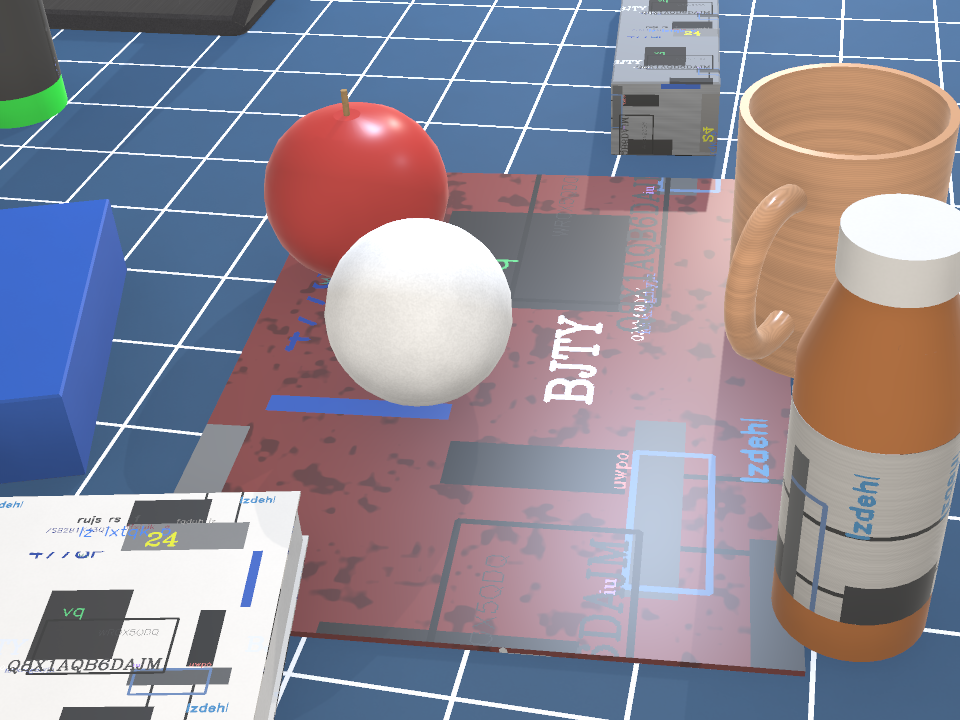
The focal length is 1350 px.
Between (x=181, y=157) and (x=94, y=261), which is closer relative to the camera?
(x=94, y=261)

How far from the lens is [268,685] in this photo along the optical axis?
0.370m

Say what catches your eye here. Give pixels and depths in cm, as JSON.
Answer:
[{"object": "ball", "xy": [418, 312], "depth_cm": 43.3}, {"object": "mug", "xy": [820, 186], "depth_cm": 43.0}]

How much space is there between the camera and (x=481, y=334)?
443mm

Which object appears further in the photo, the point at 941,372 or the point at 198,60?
the point at 198,60

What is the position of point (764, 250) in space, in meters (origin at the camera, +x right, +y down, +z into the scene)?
(0.089, -0.034, 0.421)

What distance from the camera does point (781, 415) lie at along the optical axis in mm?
461

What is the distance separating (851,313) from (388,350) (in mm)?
166

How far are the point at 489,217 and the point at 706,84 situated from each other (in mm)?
114

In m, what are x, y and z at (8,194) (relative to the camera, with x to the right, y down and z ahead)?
(-0.218, -0.076, 0.623)

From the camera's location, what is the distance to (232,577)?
1.267 ft

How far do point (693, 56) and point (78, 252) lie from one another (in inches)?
11.30

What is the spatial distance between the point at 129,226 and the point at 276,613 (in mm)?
266

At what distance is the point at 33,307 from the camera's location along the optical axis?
1.578 feet

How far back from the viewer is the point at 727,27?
0.727 metres

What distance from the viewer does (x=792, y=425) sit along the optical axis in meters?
0.350

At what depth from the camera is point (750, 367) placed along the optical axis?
483mm

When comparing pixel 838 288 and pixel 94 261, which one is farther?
pixel 94 261
